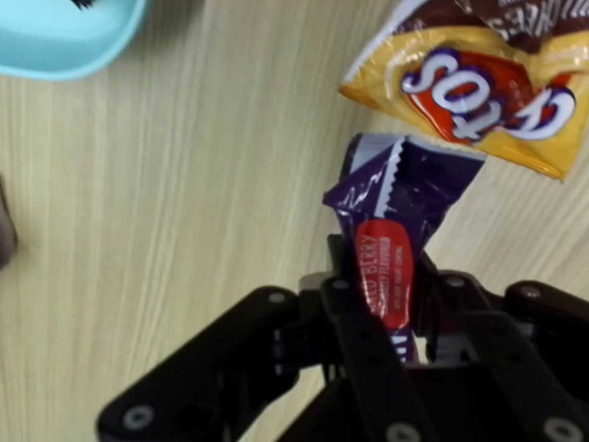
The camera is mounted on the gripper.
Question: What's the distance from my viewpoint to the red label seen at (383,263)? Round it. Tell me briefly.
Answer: 14 cm, roughly.

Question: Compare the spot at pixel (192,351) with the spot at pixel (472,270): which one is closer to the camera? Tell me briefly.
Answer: the spot at pixel (192,351)

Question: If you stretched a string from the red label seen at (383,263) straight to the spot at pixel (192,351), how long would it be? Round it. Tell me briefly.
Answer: Somewhere around 7 cm.

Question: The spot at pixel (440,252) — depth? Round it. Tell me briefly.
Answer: I'd say 27 cm.

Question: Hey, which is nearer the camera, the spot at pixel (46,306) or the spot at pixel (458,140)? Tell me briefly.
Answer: The spot at pixel (458,140), it seems.

